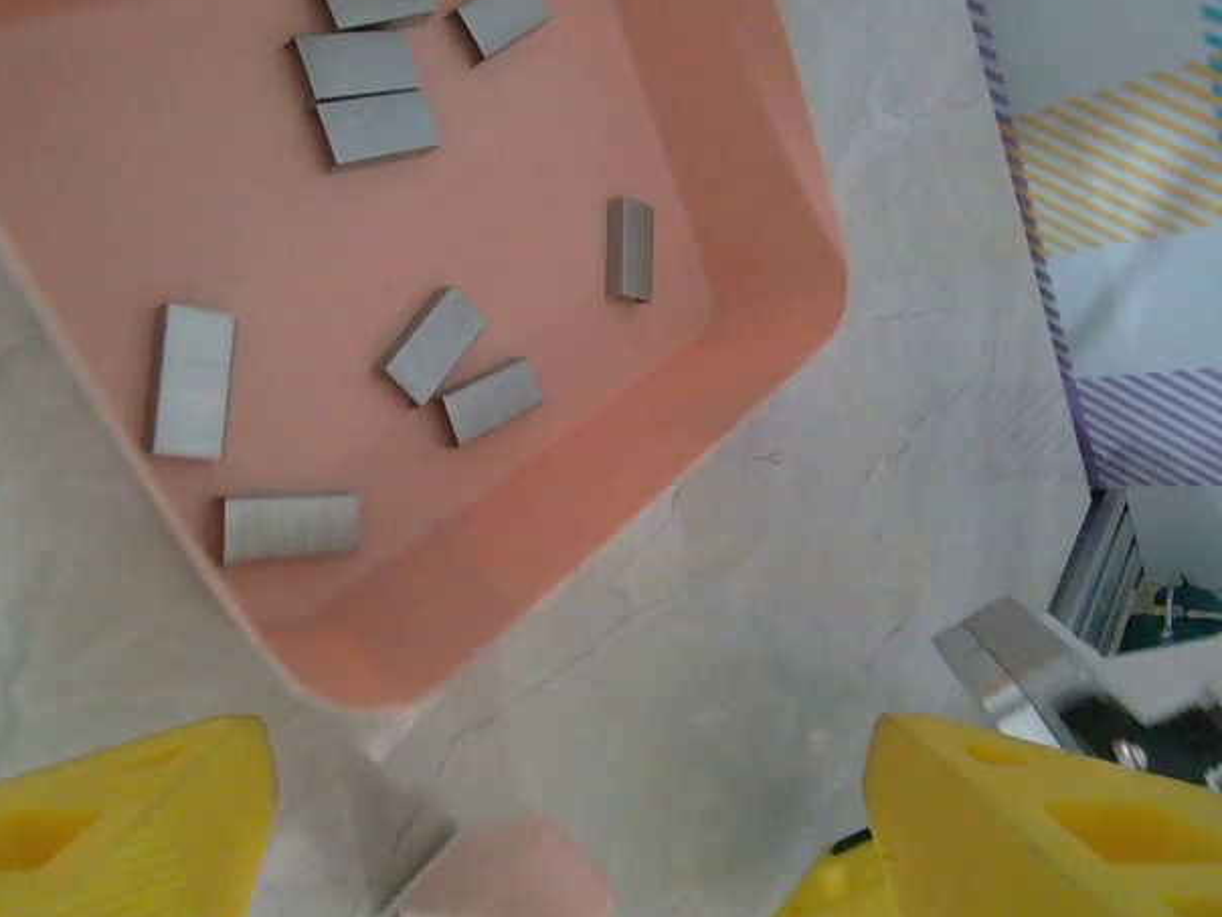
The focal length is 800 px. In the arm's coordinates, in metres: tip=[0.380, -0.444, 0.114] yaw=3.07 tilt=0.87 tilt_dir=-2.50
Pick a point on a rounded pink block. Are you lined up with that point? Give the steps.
Rounded pink block: pixel (504, 881)
Spot straight below the gripper: (376, 693)
Offset right in the picture ≈ 0.011 m
Offset up in the picture ≈ -0.027 m
Picture right, in the arm's axes = (cos(yaw), sin(yaw)) = (cos(3.07), sin(3.07)) = (-0.997, 0.072)
Picture up, in the arm's axes = (-sin(yaw), cos(yaw)) = (-0.072, -0.997)
Move = offset right × picture right + offset up × picture up = 0.011 × (-0.997, 0.072) + (-0.027) × (-0.072, -0.997) = (-0.009, 0.028) m
Goal = tip + move = (0.380, -0.444) + (-0.009, 0.028) = (0.371, -0.416) m
Length of the move = √((-0.009)² + 0.028²) = 0.029 m
Lined up (within 0.02 m)? 0.029 ≥ 0.02, so no
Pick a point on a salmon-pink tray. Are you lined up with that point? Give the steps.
Salmon-pink tray: pixel (737, 355)
Spot straight below the gripper: (376, 693)
Offset right in the picture ≈ 0.117 m
Offset up in the picture ≈ 0.071 m
Picture right, in the arm's axes = (cos(yaw), sin(yaw)) = (cos(3.07), sin(3.07)) = (-0.997, 0.072)
Picture up, in the arm's axes = (-sin(yaw), cos(yaw)) = (-0.072, -0.997)
Move = offset right × picture right + offset up × picture up = 0.117 × (-0.997, 0.072) + 0.071 × (-0.072, -0.997) = (-0.122, -0.062) m
Goal = tip + move = (0.380, -0.444) + (-0.122, -0.062) = (0.258, -0.506) m
Length of the move = √((-0.122)² + (-0.062)²) = 0.137 m
Lined up (within 0.02 m)? 0.137 ≥ 0.02, so no
